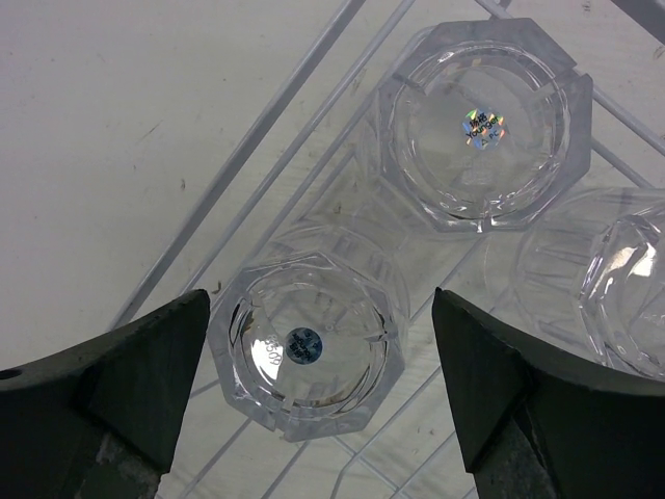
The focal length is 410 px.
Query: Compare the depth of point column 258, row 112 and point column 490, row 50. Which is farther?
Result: Point column 258, row 112.
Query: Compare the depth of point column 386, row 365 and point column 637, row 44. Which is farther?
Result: Point column 637, row 44.
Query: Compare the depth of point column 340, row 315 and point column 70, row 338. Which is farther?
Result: Point column 70, row 338.
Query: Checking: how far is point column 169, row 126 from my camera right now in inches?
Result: 9.5 in.
